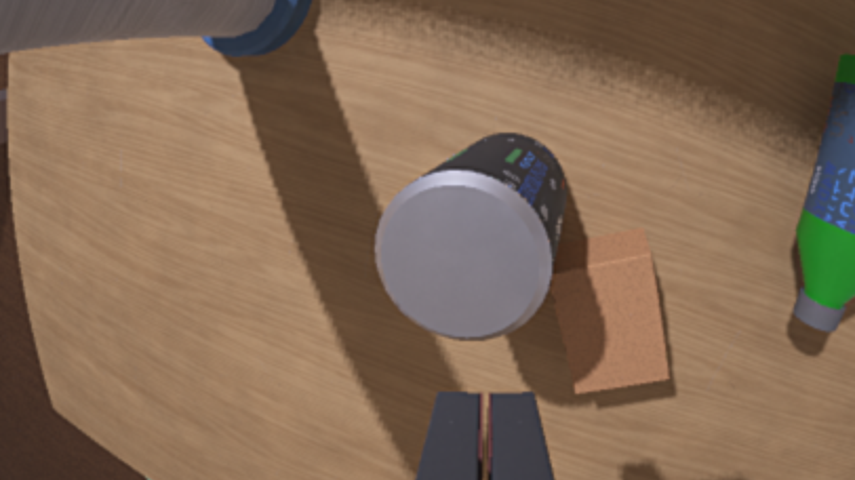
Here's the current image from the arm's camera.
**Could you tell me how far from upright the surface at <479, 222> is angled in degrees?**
90

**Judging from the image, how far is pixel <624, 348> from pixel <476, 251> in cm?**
12.6

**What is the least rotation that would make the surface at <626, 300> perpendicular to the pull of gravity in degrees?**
0

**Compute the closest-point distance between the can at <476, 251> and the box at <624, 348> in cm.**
0.9

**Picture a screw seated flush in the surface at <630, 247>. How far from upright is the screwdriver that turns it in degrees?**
89

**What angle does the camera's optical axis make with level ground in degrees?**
64

